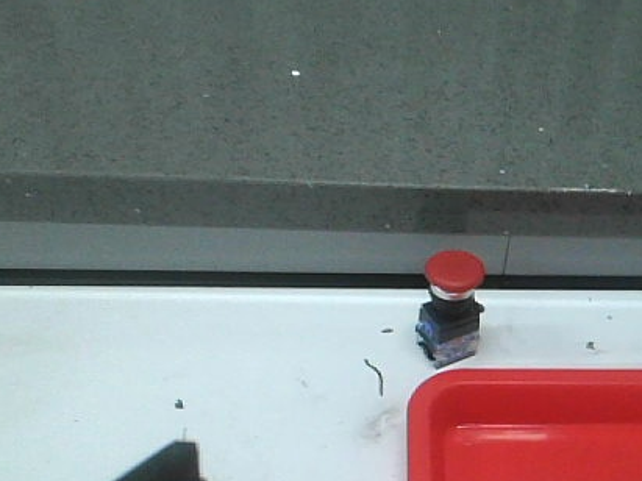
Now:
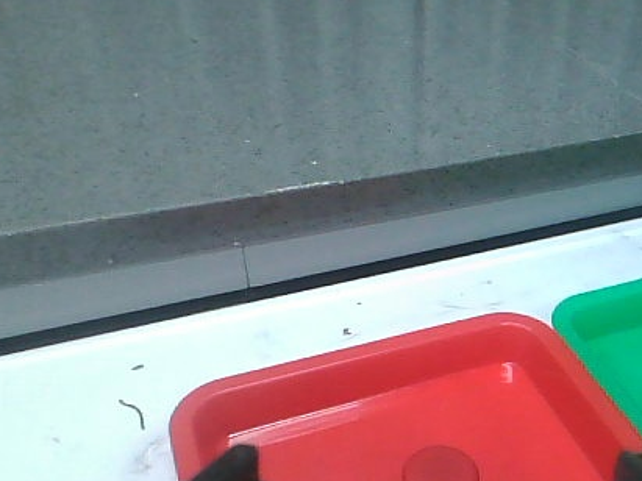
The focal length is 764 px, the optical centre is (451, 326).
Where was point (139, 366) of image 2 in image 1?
[389, 330]
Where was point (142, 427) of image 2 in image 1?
[381, 392]
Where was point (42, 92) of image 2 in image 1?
[359, 42]
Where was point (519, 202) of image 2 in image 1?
out of view
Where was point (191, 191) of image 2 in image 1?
[477, 172]
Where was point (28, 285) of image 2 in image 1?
[312, 231]
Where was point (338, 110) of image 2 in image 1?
[638, 109]
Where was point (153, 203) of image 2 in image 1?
[440, 179]
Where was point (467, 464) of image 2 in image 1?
out of view
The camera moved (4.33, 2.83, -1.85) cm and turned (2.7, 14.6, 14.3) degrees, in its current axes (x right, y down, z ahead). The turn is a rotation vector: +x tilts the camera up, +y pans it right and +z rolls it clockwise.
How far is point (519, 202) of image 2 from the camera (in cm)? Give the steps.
Same point in image 1: out of view, so can't triangulate
Depth by eye ~ 64.9 cm
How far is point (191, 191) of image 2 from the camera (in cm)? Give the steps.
Same point in image 1: (477, 172)
Lens distortion: small
Corrected for the turn = (477, 172) rotated by (-2.7, -14.6, -14.3) degrees = (246, 228)
Disparity in x = 246 - 191 = 55 px
Pixels from centre = 246 - 451 = -205 px
Depth = (focal length * move right - pixels from centre * move ahead) / disparity = (764 * 4.33 - (-205) * (-1.85)) / 55 = (3308.12 - 379.25) / 55 = 2928.87 / 55 = 53.3 cm
